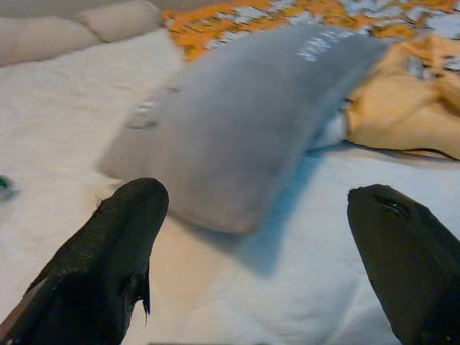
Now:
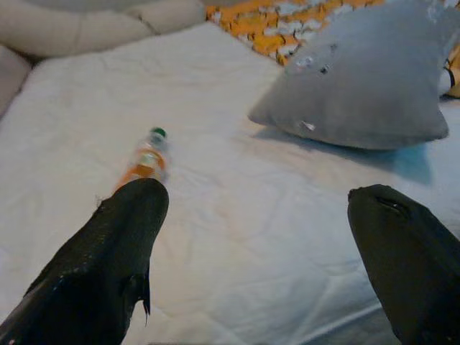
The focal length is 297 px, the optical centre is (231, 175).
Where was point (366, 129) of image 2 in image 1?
[183, 206]
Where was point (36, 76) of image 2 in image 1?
out of view
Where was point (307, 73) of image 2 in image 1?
[140, 123]
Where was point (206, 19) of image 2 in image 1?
[161, 26]
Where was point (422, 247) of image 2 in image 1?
on the gripper
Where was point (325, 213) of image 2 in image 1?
hidden
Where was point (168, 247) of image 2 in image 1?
out of view
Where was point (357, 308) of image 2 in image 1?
out of view
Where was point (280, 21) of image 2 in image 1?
[229, 32]
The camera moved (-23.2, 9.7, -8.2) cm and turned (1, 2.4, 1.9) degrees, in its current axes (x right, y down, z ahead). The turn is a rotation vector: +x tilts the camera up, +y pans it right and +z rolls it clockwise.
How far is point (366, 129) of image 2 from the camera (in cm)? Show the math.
Same point in image 1: (183, 206)
Lens distortion: small
Without the rotation = (183, 206) rotated by (-1, -2.4, -1.9) degrees = (171, 213)
Parallax in x = 171 - 366 = -195 px
Pixels from centre = 171 - 231 = -60 px
Depth = (focal length · move right - pixels from centre · move ahead) / parallax = (297 · (-23.2) - (-60) · (-8.2)) / (-195) = (-6890.4 - 492) / (-195) = -7382.4 / (-195) = 37.9 cm
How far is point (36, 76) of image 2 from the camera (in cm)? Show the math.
Same point in image 1: out of view, so can't triangulate
Estimated depth ≈ 93.4 cm
